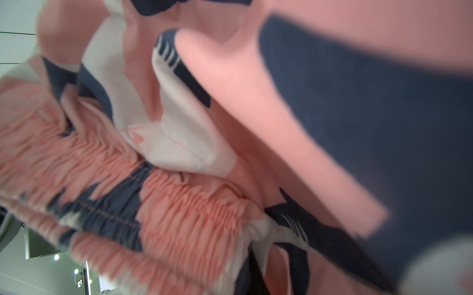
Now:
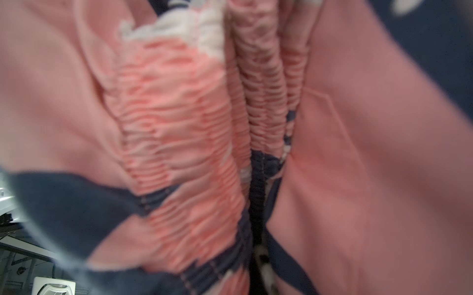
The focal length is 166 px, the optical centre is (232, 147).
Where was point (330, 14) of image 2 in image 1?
out of view
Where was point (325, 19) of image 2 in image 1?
out of view
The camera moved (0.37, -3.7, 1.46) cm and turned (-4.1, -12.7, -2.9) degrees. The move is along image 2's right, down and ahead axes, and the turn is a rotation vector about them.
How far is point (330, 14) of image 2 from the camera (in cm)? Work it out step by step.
In image 1: out of view, so can't triangulate
Estimated depth ~ 4.7 cm
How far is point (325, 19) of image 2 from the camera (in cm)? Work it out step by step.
In image 1: out of view, so can't triangulate
Estimated depth ~ 4.8 cm
